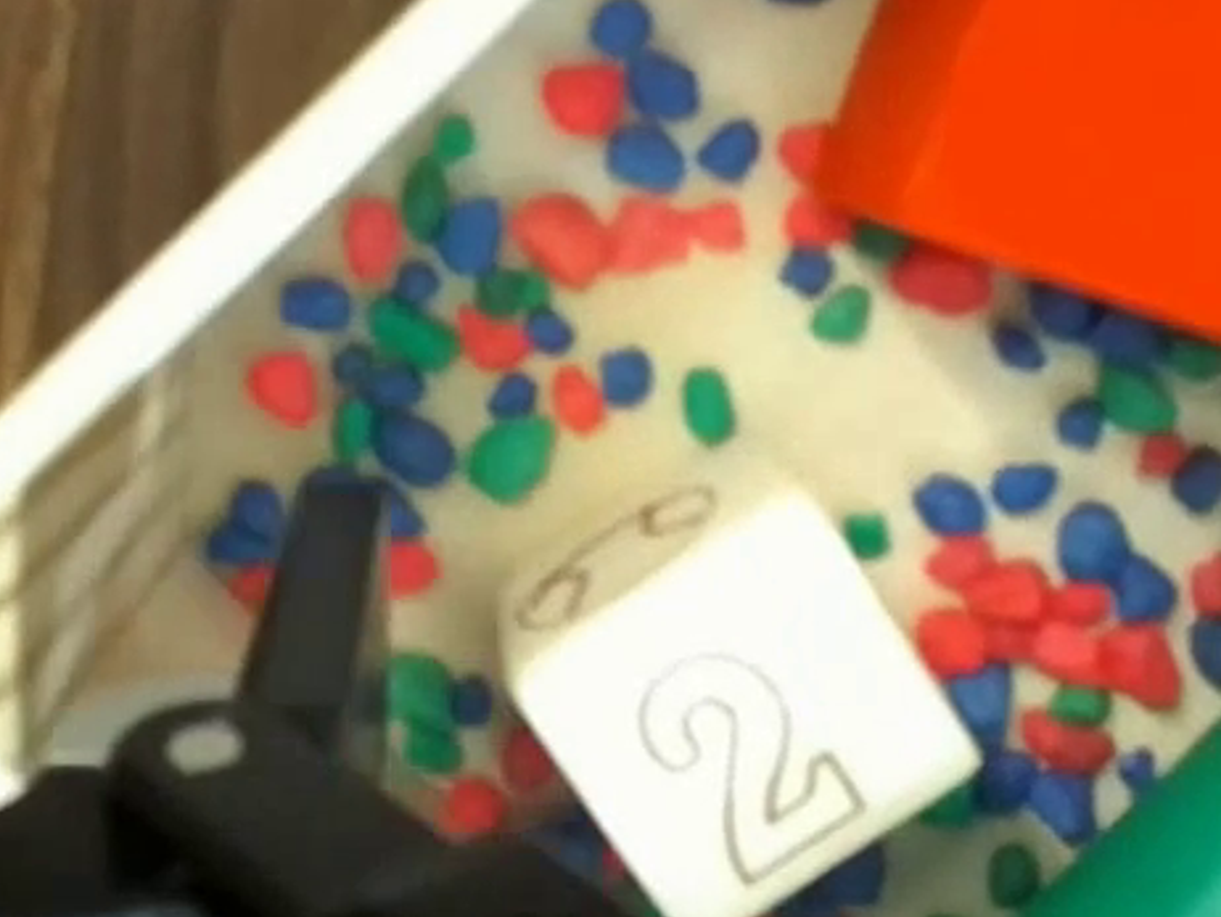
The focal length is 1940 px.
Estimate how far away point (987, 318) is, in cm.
18.9
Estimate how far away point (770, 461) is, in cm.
19.1
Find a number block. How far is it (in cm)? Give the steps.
Pixel: (722, 693)
Opposite edges: (611, 514), (835, 863)
Apparent span = √((835 - 611)² + (863 - 514)²) = 415 px
Real span ≈ 3.8 cm
Depth = focal length · real span / apparent span = 1940 · 3.8 / 415 = 17.8 cm
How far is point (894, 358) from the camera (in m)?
0.19
